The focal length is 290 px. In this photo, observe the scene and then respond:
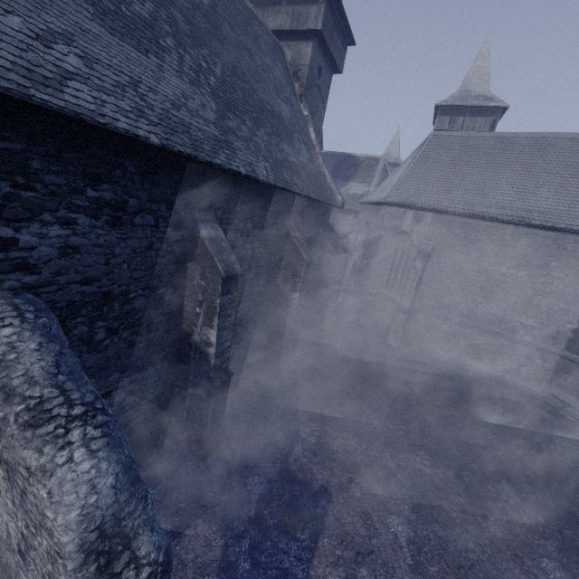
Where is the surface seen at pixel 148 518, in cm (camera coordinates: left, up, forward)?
(154, -251, 317)

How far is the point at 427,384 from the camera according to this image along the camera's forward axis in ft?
42.9

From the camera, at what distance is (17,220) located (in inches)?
140

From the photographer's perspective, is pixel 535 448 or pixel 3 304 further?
pixel 535 448

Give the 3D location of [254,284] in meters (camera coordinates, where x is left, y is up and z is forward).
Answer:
(1.12, 0.16, 9.31)

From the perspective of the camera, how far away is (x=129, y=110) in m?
4.26

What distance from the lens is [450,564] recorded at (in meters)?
5.97

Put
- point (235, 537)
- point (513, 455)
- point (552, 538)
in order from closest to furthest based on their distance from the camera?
point (235, 537), point (552, 538), point (513, 455)

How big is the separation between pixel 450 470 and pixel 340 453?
325 centimetres

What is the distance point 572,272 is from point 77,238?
17127 mm

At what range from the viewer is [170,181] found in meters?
5.39

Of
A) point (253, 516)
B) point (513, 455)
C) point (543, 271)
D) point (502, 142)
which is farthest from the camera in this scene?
point (502, 142)

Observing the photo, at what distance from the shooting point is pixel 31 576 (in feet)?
10.4

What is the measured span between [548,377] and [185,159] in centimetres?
1690

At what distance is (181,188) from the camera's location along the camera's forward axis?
5.66 metres

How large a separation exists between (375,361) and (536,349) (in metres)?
7.10

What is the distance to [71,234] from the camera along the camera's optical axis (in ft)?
13.6

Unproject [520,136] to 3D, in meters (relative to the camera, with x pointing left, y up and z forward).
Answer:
(-11.99, 7.95, 15.02)

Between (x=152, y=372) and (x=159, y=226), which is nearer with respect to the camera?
(x=159, y=226)

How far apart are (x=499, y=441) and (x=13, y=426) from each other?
42.7 ft

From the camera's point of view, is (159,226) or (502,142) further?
(502,142)

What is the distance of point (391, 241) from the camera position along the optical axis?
16484 mm

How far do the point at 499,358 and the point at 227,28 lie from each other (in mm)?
17204
